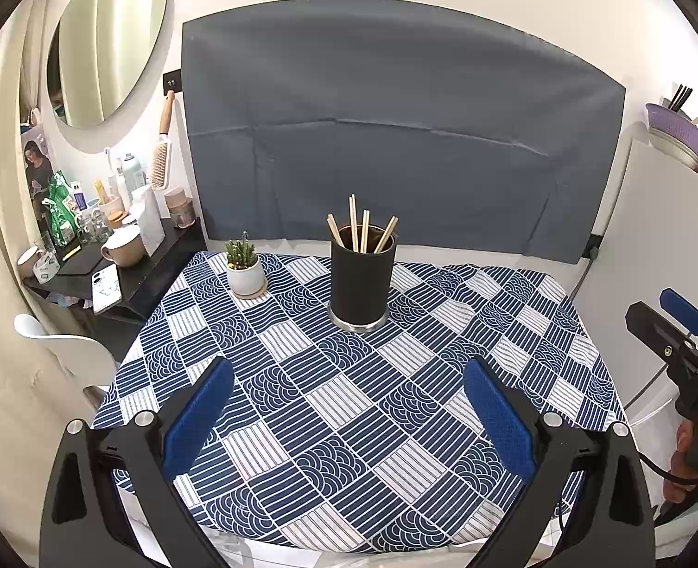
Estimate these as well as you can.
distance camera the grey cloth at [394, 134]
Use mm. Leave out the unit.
545

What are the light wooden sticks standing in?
A black cylindrical container

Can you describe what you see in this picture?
A table with a blue-and-white patterned cloth holds a small potted plant and a black cylindrical container of wooden sticks, with a grey sheet on the wall behind and a cluttered dark shelf to the left.

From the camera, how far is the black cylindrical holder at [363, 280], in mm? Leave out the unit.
442

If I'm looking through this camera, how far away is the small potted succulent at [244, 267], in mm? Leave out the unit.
527

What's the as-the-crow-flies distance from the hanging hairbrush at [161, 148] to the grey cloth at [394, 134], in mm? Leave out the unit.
527

